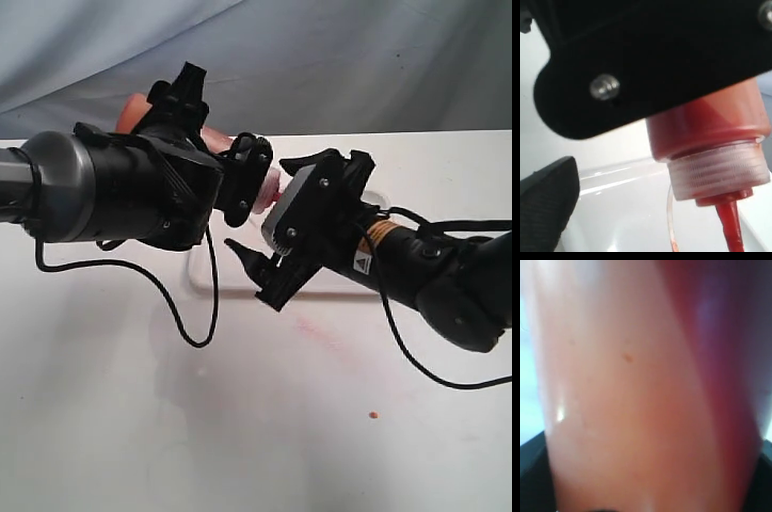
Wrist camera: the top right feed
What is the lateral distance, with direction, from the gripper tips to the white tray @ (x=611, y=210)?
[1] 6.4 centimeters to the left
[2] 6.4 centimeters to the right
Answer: [1] 6.4 centimeters to the left
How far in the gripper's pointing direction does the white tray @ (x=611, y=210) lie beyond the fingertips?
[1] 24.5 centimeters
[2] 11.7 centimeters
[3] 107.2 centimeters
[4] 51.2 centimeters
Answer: [2] 11.7 centimeters
